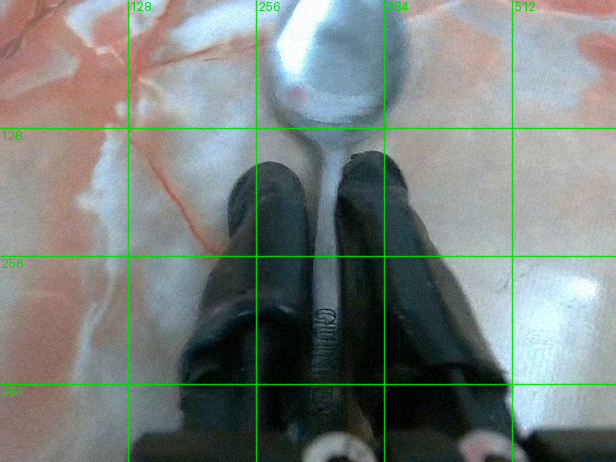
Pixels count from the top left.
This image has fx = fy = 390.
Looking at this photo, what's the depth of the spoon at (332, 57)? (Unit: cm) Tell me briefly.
It's about 12.3 cm away.
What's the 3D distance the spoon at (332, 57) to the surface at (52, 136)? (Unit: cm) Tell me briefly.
I'd say 8.8 cm.
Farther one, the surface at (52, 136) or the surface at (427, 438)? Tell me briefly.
The surface at (52, 136), by depth.
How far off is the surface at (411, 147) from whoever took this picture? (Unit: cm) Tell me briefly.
Approximately 10.9 cm.
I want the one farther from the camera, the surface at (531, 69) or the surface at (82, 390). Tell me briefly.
The surface at (531, 69) is further away.
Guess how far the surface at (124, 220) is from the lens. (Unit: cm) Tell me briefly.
10.0 cm from the camera.
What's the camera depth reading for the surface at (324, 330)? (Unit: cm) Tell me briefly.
Roughly 8.6 cm.
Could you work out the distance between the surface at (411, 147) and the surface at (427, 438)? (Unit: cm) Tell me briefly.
The distance is about 7.8 cm.
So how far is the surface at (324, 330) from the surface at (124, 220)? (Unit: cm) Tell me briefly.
Best guess: 5.8 cm.
